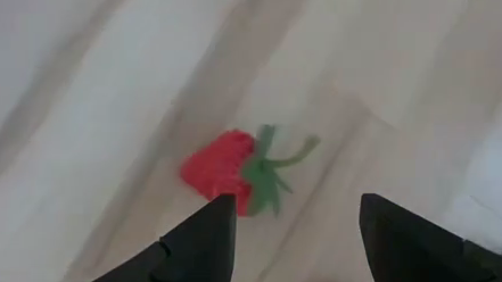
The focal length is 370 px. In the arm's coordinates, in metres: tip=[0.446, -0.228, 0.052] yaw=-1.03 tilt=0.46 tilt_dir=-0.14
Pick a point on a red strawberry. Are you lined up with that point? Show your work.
Red strawberry: pixel (230, 167)
Where the gripper would land: (259, 194)
Error right in the image: about -0.013 m
Error up in the image: about 0.011 m
Image right, in the arm's axes = (cos(yaw), sin(yaw)) = (cos(-1.03), sin(-1.03)) = (0.515, -0.857)
Image up, in the arm's axes = (-sin(yaw), cos(yaw)) = (0.857, 0.515)
Move = error right * image right + error up * image up = -0.013 * (0.515, -0.857) + 0.011 * (0.857, 0.515) = (0.003, 0.017) m
Goal = tip + move = (0.446, -0.228) + (0.003, 0.017) = (0.449, -0.211) m
Length of the move = sqrt(0.003^2 + 0.017^2) = 0.017 m
Lined up (within 0.02 m)? 0.017 < 0.02, so yes
